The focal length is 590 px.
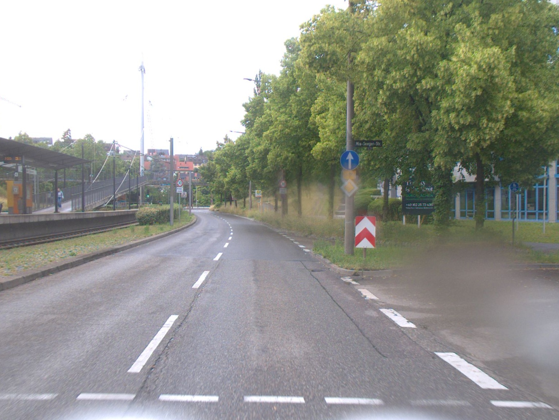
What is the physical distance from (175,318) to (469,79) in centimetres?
860

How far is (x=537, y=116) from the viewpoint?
1558 centimetres

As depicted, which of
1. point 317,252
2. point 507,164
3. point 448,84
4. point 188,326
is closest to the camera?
point 188,326

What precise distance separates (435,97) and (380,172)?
1670 cm

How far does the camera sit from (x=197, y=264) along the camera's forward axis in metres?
17.1

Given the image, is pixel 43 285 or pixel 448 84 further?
pixel 448 84

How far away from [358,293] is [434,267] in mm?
4404

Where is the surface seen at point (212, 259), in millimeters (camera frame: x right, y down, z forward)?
(-2098, 1491, 18551)

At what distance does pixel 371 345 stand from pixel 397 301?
382cm

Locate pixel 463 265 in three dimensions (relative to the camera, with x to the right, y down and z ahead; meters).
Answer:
(4.94, 1.41, 16.03)

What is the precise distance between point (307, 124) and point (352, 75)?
66.1 ft

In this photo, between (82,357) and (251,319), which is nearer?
(82,357)

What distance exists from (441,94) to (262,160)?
97.4ft

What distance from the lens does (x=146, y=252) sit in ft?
66.8

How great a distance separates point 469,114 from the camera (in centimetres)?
1395

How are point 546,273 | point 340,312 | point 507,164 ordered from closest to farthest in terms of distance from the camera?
point 340,312
point 546,273
point 507,164

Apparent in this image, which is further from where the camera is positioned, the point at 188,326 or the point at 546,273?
the point at 546,273

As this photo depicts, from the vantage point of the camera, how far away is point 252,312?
914 centimetres

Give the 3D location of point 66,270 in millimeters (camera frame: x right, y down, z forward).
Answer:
(-4948, 1350, 13679)

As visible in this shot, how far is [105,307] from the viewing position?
9.23 meters

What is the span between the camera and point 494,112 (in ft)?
45.3

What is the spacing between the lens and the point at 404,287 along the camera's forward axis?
41.2 feet

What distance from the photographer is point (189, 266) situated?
661 inches
